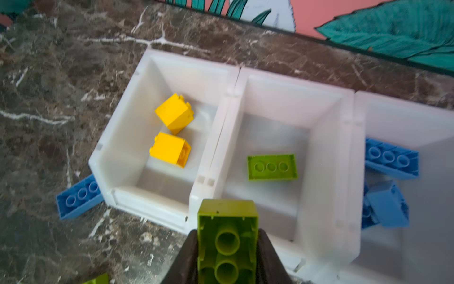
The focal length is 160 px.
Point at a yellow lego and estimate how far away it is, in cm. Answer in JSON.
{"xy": [175, 113], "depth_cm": 21.9}
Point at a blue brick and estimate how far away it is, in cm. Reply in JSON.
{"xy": [81, 196], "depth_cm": 21.2}
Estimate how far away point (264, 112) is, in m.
0.228
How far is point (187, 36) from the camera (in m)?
0.305
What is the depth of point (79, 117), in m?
0.270
